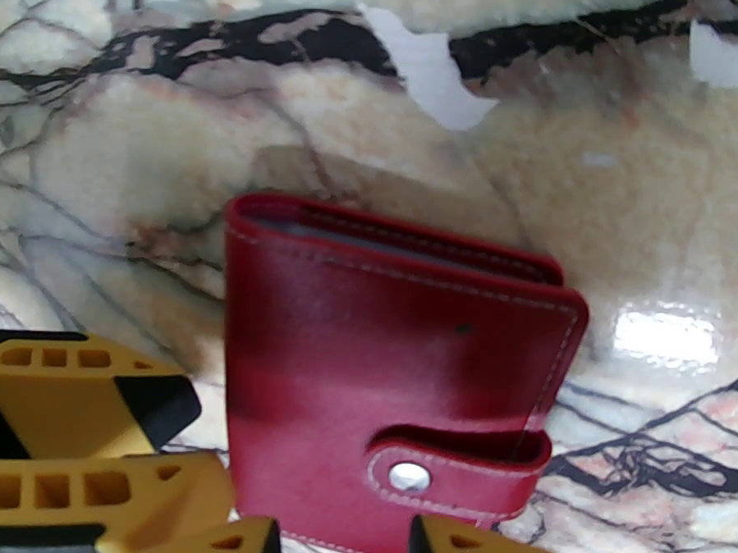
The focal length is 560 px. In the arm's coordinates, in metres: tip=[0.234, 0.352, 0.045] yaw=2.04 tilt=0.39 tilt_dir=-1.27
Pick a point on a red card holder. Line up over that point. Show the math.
Red card holder: at (399, 359)
Where the gripper would land: (407, 407)
Gap right in the image ≈ -0.003 m
Gap up in the image ≈ 0.013 m
Image right, in the arm's axes = (cos(yaw), sin(yaw)) = (cos(2.04), sin(2.04)) = (-0.452, 0.892)
Image up, in the arm's axes = (-sin(yaw), cos(yaw)) = (-0.892, -0.452)
Move = gap right × image right + gap up × image up = -0.003 × (-0.452, 0.892) + 0.013 × (-0.892, -0.452) = (-0.010, -0.009) m
Target = tip + move = (0.234, 0.352) + (-0.010, -0.009) = (0.224, 0.343) m
Length of the move = √((-0.010)² + (-0.009)²) = 0.013 m
Already lined up (within 0.02 m)? 0.013 < 0.02, so yes
